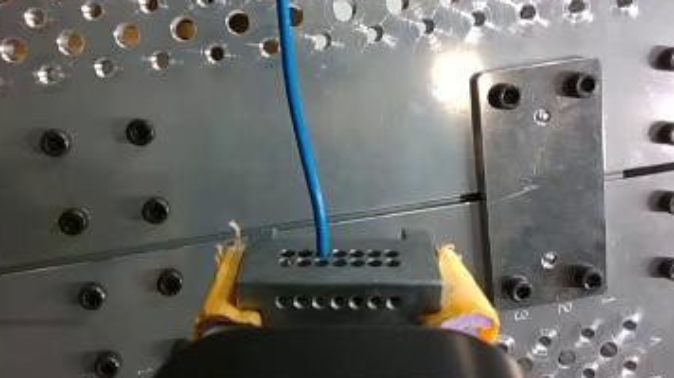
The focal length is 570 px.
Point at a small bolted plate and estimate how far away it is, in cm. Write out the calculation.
Position in the image: (538, 138)
Edges: (535, 64), (554, 302)
Apparent span = √((554 - 535)² + (302 - 64)²) = 239 px
True span ≈ 10.0 cm
Depth = focal length · true span / apparent span = 570 · 10.0 / 239 = 23.8 cm
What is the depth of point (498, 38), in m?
0.22
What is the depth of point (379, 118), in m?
0.22
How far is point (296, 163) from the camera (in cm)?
22.3
